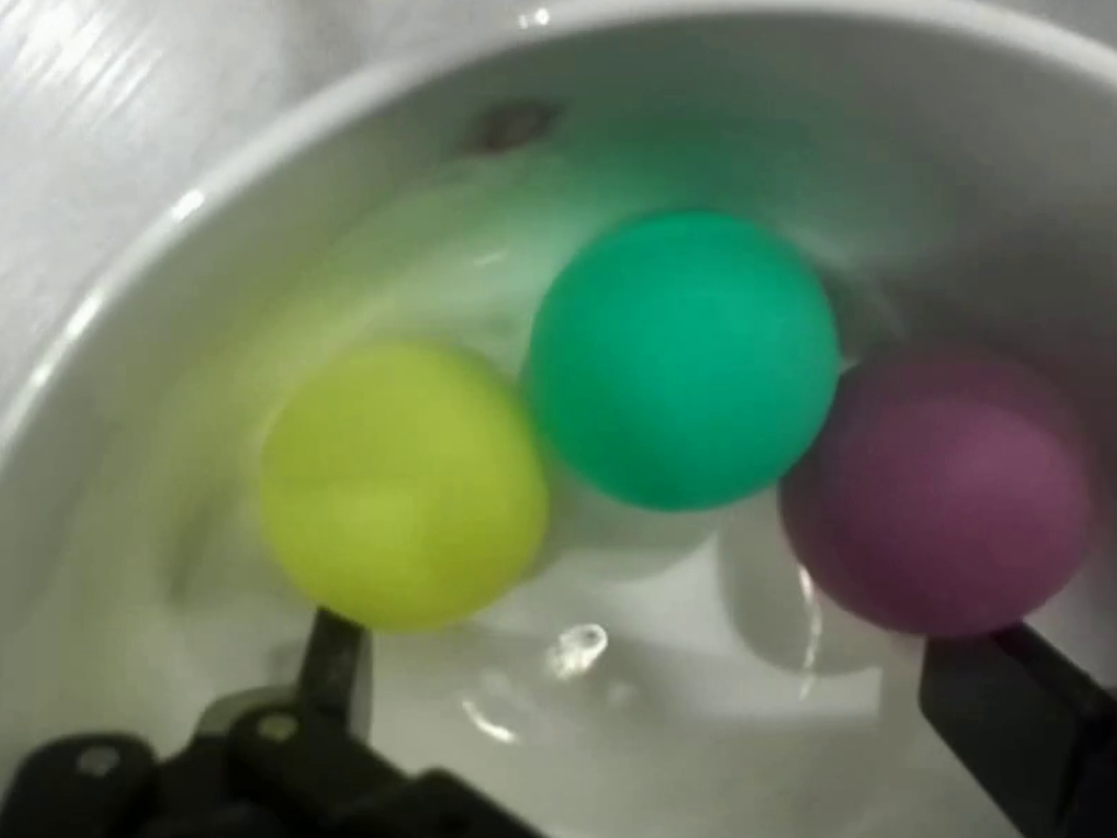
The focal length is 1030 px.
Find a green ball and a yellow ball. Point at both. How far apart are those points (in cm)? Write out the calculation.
Green ball: at (686, 362), depth ≈ 12.5 cm
Yellow ball: at (402, 482), depth ≈ 13.7 cm
Gap in the image plane ≈ 3.8 cm
Depth gap = 13.7 − 12.5 = 1.2 cm
Straight-line distance = √(gap in the image plane² + depth gap²) = √(3.8² + 1.2²) = 4.0 cm
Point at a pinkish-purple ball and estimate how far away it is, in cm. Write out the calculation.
Position in the image: (936, 492)
Edges: (875, 624), (1022, 365)
Size in pixels = √((1022 − 875)² + (624 − 365)²) = 298 px
True size ≈ 4.0 cm
Distance = focal length × true size / size in pixels = 1030 × 4.0 / 298 = 13.8 cm
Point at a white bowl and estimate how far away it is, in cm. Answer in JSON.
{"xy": [7, 458], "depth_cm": 10.6}
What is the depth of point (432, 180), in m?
0.120
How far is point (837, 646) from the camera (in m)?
0.181
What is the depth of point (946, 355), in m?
0.138
